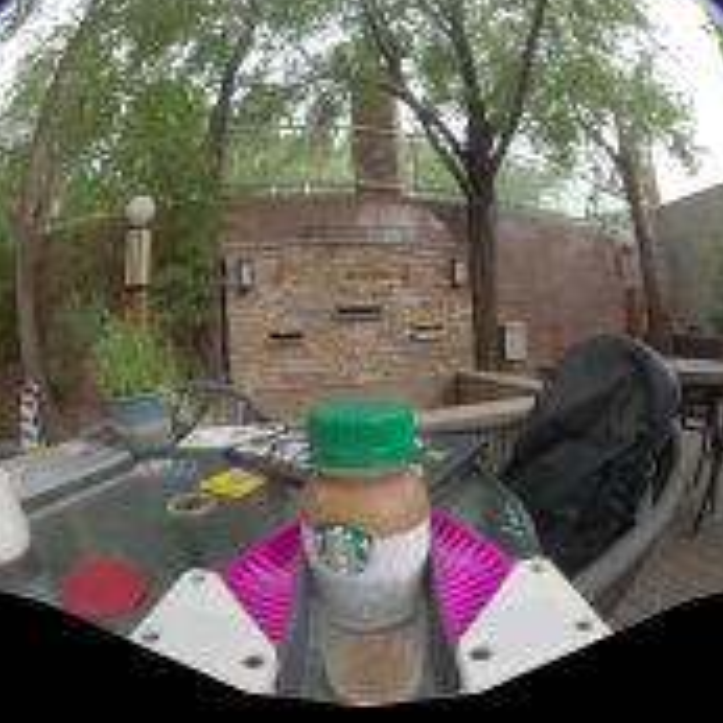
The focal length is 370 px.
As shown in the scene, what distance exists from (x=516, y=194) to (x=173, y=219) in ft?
12.717

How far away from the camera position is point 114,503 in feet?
1.223

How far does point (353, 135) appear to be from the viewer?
340.6 centimetres

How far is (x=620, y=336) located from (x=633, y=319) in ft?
15.120

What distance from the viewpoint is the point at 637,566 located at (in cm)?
26.9

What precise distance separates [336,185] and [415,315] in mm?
1558

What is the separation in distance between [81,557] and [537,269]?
15.926 ft

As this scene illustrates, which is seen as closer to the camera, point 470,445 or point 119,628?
point 119,628

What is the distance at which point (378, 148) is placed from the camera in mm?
3499

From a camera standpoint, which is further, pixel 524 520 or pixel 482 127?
pixel 482 127

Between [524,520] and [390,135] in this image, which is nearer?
[524,520]

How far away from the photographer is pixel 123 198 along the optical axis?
2.547 metres

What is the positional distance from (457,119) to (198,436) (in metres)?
4.194

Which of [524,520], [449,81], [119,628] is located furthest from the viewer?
[449,81]

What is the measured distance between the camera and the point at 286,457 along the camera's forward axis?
20.04 inches

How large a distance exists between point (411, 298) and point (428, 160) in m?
1.658

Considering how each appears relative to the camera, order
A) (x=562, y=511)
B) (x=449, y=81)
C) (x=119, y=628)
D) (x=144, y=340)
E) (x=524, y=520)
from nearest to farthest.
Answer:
(x=119, y=628), (x=524, y=520), (x=562, y=511), (x=144, y=340), (x=449, y=81)

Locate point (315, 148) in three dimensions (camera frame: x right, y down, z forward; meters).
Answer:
(-0.476, -2.214, 3.313)

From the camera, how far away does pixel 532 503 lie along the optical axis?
1.599 feet

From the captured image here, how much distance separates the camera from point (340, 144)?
3376 mm

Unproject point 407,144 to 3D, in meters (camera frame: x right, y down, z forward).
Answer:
(0.510, -2.447, 3.569)

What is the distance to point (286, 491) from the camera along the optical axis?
44.3 centimetres

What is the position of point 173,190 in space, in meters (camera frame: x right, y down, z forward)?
(-1.558, -1.437, 2.501)
